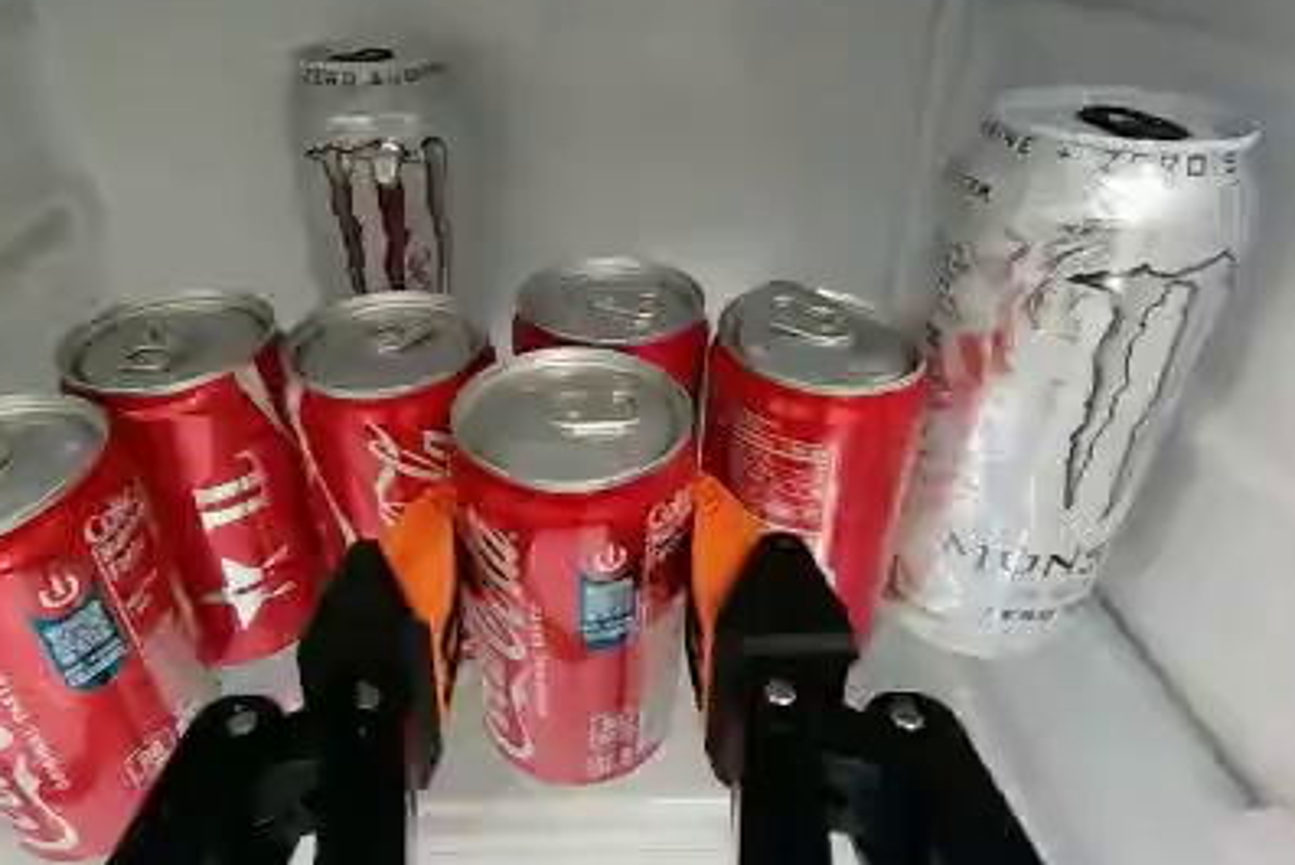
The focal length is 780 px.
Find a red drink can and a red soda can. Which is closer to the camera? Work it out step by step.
Red drink can: pixel (184, 370), depth ≈ 19.4 cm
Red soda can: pixel (575, 435), depth ≈ 16.7 cm
Compare the depths: 16.7 < 19.4
Closer to the camera: red soda can
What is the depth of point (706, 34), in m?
0.33
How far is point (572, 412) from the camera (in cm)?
17.2
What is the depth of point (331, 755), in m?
0.12
